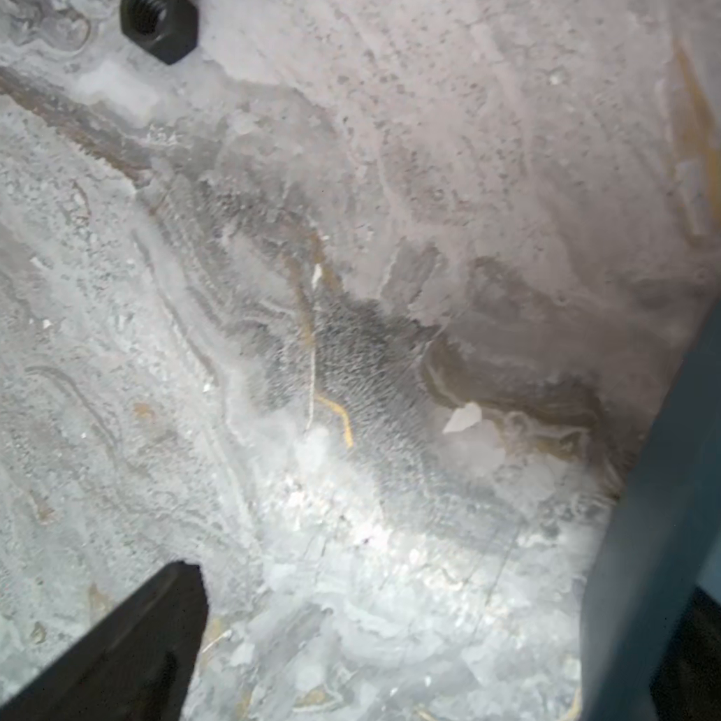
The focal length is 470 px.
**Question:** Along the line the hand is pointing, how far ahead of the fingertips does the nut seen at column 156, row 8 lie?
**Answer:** About 11.8 cm

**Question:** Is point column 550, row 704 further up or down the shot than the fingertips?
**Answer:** Down

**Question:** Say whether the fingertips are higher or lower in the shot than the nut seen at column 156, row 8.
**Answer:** Lower

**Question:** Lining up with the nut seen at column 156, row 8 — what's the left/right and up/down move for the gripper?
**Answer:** Left: 8.9 cm, up: 10.4 cm

